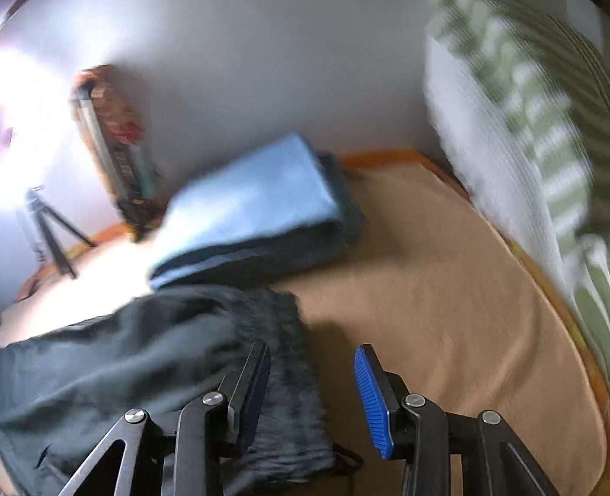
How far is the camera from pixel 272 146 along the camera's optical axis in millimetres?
400

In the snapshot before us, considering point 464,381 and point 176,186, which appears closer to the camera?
point 464,381

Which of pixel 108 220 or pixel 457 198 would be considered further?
pixel 108 220

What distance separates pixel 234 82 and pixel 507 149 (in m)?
0.409

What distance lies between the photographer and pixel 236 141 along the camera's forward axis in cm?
41.2

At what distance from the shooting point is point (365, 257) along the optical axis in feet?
0.916

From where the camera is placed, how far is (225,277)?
25.9cm

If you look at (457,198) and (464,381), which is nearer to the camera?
(464,381)

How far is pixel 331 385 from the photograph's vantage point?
18.5 cm

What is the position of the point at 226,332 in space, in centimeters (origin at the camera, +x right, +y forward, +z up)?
(-6.6, 20.3, -6.9)

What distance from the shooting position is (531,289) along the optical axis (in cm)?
21.3

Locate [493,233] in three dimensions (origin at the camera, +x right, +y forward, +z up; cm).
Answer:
(24.4, 27.8, 2.5)

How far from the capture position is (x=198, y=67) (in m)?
0.316

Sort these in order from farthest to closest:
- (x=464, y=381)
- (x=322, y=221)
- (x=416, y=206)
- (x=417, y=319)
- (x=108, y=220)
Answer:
(x=108, y=220)
(x=416, y=206)
(x=322, y=221)
(x=417, y=319)
(x=464, y=381)

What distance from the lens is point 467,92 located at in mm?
273

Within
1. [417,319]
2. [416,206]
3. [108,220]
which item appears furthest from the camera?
[108,220]

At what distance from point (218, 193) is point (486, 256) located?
14.22 inches

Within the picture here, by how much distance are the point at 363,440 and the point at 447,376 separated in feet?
0.277

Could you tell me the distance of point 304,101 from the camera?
0.387 m

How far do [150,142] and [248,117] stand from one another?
176 mm

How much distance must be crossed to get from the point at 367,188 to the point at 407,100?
21.0 centimetres

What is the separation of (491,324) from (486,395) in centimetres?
7.2

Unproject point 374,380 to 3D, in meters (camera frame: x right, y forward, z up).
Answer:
(0.025, 0.082, -0.046)
